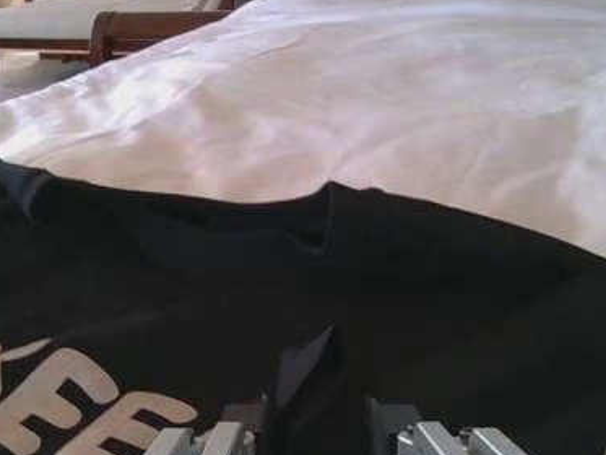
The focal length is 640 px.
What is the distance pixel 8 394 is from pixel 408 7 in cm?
94.8

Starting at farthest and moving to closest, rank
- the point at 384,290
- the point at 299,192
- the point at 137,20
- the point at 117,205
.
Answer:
the point at 137,20 → the point at 299,192 → the point at 117,205 → the point at 384,290

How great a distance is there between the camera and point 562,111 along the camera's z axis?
544mm

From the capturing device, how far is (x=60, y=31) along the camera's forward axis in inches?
129.58

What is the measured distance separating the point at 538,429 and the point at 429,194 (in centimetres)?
21.1

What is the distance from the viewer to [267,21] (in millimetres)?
1077

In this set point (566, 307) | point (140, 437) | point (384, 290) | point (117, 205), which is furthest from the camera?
point (117, 205)

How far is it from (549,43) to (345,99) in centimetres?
30.8

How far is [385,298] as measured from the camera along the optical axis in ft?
1.038

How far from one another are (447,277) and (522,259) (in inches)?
1.43

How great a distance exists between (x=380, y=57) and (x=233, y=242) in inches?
19.19

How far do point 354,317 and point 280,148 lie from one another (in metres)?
0.245

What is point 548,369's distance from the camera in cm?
25.9

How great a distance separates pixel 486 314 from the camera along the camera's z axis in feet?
0.980

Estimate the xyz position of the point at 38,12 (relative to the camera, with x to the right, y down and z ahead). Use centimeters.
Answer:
(-140.1, -113.4, 339.7)

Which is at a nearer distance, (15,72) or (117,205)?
(117,205)

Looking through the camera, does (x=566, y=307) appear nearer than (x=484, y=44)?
Yes

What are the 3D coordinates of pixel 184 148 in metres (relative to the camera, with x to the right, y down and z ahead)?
(-0.099, -0.065, 0.533)

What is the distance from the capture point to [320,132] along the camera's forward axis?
0.552 metres

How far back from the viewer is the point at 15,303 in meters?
0.332

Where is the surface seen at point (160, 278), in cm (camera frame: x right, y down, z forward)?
(-7.9, 2.9, 35.0)

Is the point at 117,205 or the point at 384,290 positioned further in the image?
the point at 117,205

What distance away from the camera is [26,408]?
0.257 metres
